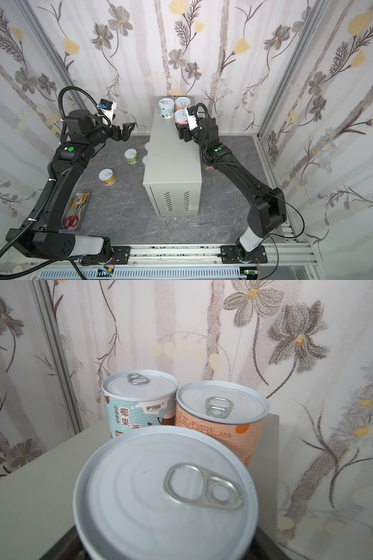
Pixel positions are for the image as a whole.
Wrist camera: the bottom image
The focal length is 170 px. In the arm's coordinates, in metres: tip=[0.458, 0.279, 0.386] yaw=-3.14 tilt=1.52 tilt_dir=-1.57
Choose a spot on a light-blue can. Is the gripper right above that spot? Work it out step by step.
Light-blue can: at (138, 410)
Going straight down, the gripper lands at: (162, 521)
Offset right in the image ≈ -0.020 m
Offset up in the image ≈ 0.074 m
Image right, in the arm's axes = (cos(yaw), sin(yaw)) = (cos(-3.14), sin(-3.14)) = (-1.000, -0.002)
Image up, in the arm's axes = (-sin(yaw), cos(yaw)) = (0.002, -1.000)
Move = offset right × image right + offset up × image up = -0.020 × (-1.000, -0.002) + 0.074 × (0.002, -1.000) = (0.020, -0.074) m
Goal = tip + move = (0.458, 0.279) + (0.020, -0.074) = (0.478, 0.205) m
Distance to move = √(0.020² + (-0.074)²) = 0.077 m
Lined up (within 0.02 m)? 0.077 ≥ 0.02, so no
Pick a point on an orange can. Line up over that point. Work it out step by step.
Orange can: at (222, 425)
Going straight down, the gripper lands at: (162, 521)
Offset right in the image ≈ 0.041 m
Offset up in the image ≈ 0.044 m
Image right, in the arm's axes = (cos(yaw), sin(yaw)) = (cos(-3.14), sin(-3.14)) = (-1.000, -0.002)
Image up, in the arm's axes = (-sin(yaw), cos(yaw)) = (0.002, -1.000)
Move = offset right × image right + offset up × image up = 0.041 × (-1.000, -0.002) + 0.044 × (0.002, -1.000) = (-0.041, -0.044) m
Goal = tip + move = (0.458, 0.279) + (-0.041, -0.044) = (0.417, 0.235) m
Distance to move = √((-0.041)² + (-0.044)²) = 0.060 m
Lined up before the move (within 0.02 m)? 0.060 ≥ 0.02, so no
